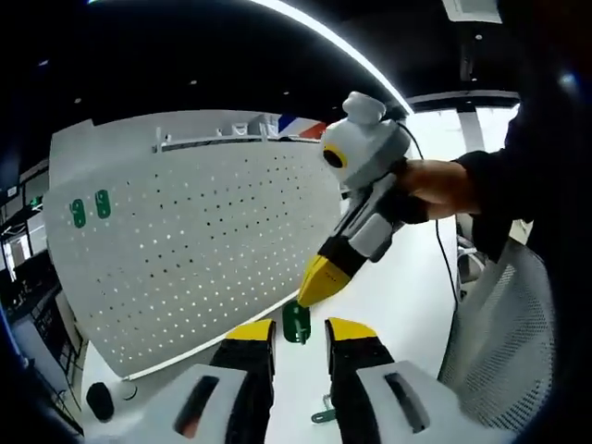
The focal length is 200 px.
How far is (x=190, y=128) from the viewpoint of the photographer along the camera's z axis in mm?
2375

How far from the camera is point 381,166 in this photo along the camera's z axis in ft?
0.469

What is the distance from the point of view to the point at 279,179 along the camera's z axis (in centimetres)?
42.6

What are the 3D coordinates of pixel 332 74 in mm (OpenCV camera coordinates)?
(593, -2643, 2591)

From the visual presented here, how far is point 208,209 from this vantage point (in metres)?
0.318

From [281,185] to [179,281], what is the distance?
11.40 inches

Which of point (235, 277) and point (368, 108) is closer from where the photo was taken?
point (368, 108)

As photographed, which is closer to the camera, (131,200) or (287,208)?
(131,200)

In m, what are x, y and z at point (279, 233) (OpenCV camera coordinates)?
(-0.041, 0.014, 0.432)

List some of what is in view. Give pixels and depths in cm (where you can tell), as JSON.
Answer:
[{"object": "green hook", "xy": [296, 323]}, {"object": "white tabletop", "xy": [407, 305], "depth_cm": 33.0}, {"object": "white pegboard", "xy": [194, 249], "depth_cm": 30.3}]

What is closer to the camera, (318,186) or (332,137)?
(332,137)

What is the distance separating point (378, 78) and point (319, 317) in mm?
3466

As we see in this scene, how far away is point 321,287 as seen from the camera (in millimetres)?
147

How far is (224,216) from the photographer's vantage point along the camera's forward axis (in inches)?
13.39

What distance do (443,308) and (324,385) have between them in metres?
0.267

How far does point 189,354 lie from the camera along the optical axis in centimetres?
28.0

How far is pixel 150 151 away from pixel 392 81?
183.43 inches

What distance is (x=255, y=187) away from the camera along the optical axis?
384 mm
